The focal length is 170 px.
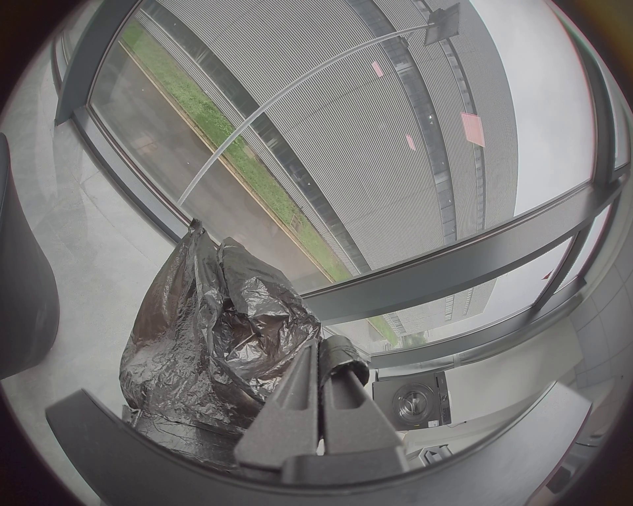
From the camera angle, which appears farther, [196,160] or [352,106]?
[196,160]

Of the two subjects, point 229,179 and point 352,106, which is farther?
point 229,179

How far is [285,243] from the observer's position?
2.077ft

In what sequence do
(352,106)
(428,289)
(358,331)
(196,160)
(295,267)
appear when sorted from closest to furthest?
(352,106)
(196,160)
(428,289)
(295,267)
(358,331)

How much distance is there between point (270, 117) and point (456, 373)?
248.8cm

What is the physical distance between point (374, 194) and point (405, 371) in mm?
2157

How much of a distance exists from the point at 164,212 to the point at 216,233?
219 millimetres

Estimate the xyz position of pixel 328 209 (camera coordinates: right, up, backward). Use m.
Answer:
(0.036, 0.140, -0.522)

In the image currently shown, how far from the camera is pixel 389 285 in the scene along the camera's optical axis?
652 millimetres

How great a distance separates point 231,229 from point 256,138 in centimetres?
34.4

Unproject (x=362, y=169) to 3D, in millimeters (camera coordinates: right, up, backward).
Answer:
(123, 230, -423)

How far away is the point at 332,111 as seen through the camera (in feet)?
1.06

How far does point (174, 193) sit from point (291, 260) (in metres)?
0.52

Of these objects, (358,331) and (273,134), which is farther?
(358,331)

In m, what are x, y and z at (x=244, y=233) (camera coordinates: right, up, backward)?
(-0.269, 0.080, -0.606)

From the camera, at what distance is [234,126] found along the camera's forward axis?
347 mm

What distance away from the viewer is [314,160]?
415mm

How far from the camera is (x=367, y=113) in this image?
321 mm

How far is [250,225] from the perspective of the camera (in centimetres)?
58.2

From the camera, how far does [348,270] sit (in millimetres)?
707

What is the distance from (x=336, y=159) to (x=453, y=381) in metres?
2.29

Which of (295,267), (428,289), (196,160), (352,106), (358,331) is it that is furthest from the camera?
(358,331)

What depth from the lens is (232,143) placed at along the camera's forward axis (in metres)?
0.38
